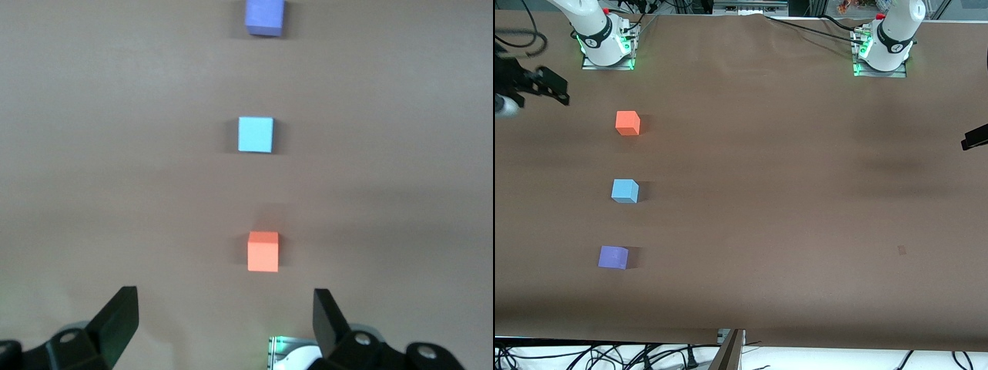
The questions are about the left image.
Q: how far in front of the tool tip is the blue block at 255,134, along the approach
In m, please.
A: 0.392m
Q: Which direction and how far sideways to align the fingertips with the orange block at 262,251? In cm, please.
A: 4.3cm right
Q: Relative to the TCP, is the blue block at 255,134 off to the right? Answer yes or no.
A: yes
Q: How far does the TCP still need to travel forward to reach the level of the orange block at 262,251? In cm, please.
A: 42.7cm
